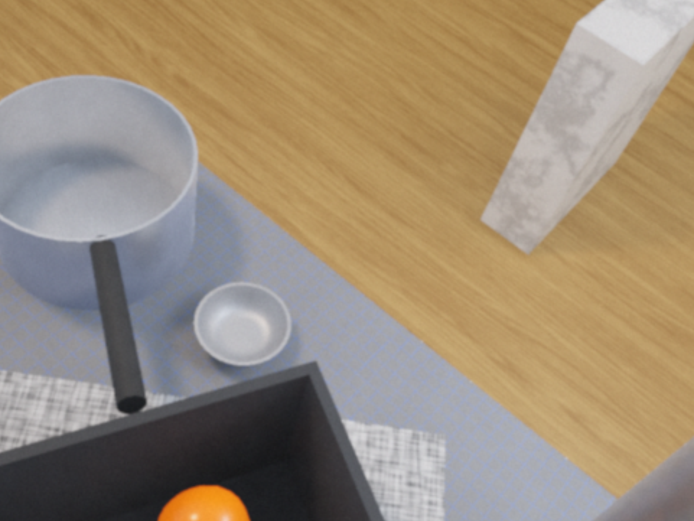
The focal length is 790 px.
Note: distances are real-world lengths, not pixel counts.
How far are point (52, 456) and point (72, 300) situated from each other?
0.840 feet

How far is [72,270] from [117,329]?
127 mm

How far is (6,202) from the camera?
2.610 ft

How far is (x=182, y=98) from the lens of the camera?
5.843 feet

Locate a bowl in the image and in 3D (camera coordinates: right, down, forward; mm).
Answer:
(243, 324), at (-101, 62, 764)

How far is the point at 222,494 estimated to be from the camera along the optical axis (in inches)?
20.64

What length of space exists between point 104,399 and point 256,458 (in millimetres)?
154

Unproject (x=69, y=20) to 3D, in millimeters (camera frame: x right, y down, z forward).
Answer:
(-652, -563, 1867)

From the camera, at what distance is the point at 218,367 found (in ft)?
2.42

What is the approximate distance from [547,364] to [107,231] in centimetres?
99.4

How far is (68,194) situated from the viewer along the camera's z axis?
0.82 meters

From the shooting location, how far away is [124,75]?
1.79 metres

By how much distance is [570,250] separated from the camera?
5.608 feet

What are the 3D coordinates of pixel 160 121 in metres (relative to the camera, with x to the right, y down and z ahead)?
(-0.186, -0.138, 0.789)

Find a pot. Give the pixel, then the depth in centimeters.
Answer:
[88, 188], 82.8 centimeters

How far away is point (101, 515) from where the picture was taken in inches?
24.60
